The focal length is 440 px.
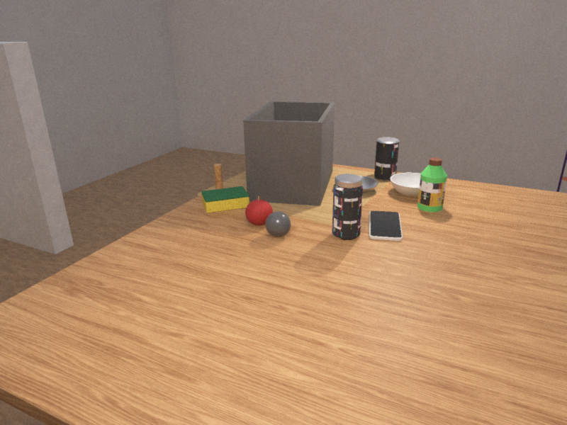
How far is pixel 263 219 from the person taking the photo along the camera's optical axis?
102.5 centimetres

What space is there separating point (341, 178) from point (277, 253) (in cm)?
20.9

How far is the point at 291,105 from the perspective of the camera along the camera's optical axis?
1365 millimetres

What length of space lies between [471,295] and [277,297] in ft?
1.117

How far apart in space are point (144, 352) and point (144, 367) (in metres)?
0.034

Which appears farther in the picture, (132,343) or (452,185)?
(452,185)

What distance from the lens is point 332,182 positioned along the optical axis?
1.332 m

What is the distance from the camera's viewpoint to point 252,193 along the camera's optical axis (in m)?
1.189

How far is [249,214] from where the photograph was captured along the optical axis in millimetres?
1028

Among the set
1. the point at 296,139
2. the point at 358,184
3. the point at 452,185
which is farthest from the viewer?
the point at 452,185

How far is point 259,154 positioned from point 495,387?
29.94 inches

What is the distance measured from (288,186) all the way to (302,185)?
4.0 cm

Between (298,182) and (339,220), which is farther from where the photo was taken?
(298,182)

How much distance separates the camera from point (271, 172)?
3.787 feet

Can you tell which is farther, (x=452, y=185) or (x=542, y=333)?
(x=452, y=185)

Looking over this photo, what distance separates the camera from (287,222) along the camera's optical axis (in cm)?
97.1

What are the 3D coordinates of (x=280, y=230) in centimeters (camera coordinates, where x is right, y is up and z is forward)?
(-0.7, -4.0, 96.5)

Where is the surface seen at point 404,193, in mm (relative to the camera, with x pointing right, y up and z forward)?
(329, 51, 1199)

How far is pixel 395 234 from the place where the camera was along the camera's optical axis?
980 mm

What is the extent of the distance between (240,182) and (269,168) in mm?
218

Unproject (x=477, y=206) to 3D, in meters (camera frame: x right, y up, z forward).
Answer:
(0.502, 0.016, 1.143)

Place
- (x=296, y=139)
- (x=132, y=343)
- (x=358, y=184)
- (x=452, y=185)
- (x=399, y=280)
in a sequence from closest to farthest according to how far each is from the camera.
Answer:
(x=132, y=343)
(x=399, y=280)
(x=358, y=184)
(x=296, y=139)
(x=452, y=185)

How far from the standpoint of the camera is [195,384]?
59.2 centimetres
